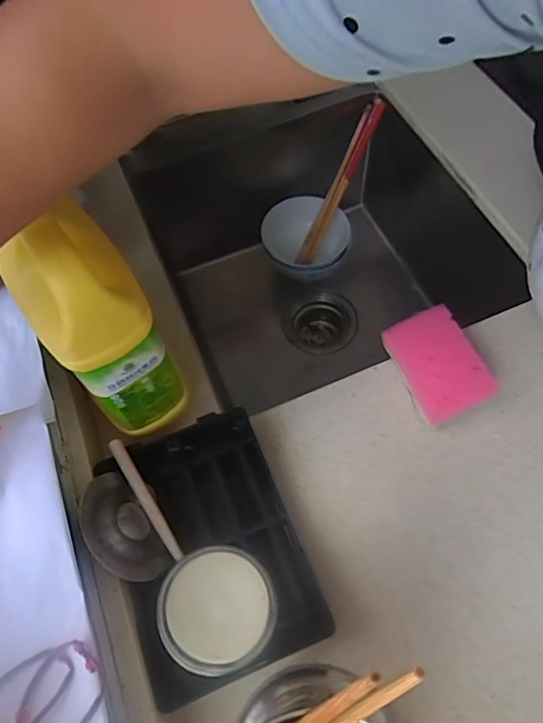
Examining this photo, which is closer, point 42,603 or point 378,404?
point 42,603

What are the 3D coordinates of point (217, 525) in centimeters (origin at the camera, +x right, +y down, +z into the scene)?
(-4.6, 13.9, 44.9)

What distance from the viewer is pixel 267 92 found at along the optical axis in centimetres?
22.3

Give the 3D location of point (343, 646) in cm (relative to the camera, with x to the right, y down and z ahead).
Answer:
(5.4, 21.3, 39.6)

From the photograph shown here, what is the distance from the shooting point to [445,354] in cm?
45.6

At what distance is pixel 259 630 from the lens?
376 millimetres

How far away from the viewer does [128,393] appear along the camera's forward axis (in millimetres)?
386

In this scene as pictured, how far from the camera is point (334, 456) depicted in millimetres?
465

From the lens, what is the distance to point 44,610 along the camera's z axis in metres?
0.33

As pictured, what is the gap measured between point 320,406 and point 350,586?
0.504 feet

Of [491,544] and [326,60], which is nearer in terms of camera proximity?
[326,60]

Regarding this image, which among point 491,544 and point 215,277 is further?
point 215,277

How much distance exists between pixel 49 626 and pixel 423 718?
26.1 cm

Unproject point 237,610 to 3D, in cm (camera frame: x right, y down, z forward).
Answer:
(-2.5, 17.9, 38.3)

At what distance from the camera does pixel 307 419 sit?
0.48 m

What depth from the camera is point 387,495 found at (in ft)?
1.47

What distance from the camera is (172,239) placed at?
2.629ft

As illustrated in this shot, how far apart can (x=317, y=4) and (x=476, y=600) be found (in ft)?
1.31

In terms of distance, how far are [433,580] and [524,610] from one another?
67 mm

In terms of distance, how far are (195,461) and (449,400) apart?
0.22 metres

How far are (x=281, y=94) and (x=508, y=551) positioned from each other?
1.224 ft

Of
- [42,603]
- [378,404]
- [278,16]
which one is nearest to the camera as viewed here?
[278,16]

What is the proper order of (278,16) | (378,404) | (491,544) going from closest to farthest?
1. (278,16)
2. (491,544)
3. (378,404)
